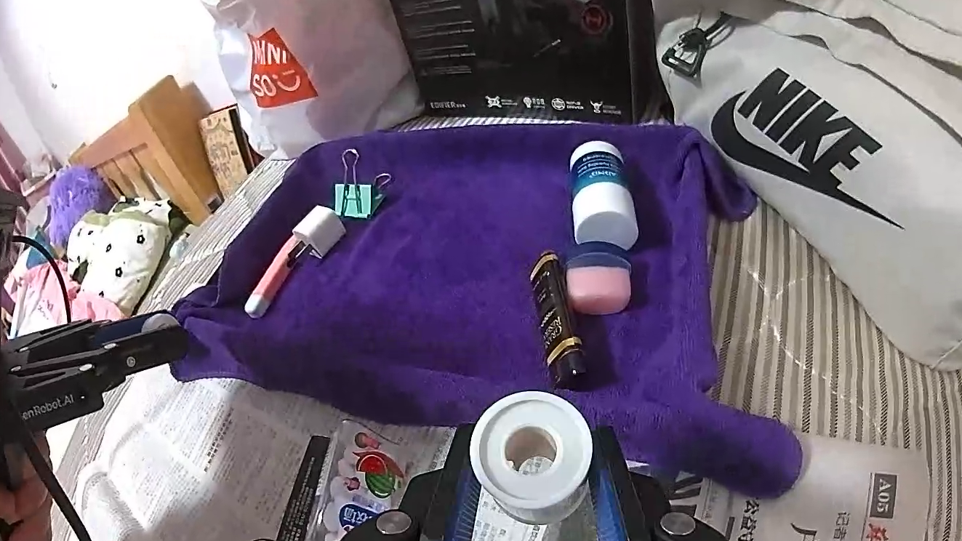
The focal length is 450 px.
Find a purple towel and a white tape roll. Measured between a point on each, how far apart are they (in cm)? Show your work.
Purple towel: at (415, 323), depth ≈ 25.3 cm
White tape roll: at (532, 441), depth ≈ 10.6 cm
Gap across the image ≈ 7.5 cm
Depth gap = 25.3 − 10.6 = 14.7 cm
Straight-line distance = √(gap across the image² + depth gap²) = √(7.5² + 14.7²) = 16.5 cm
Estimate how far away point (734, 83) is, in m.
0.23
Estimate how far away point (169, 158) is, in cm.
63.0
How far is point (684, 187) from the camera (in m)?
0.25
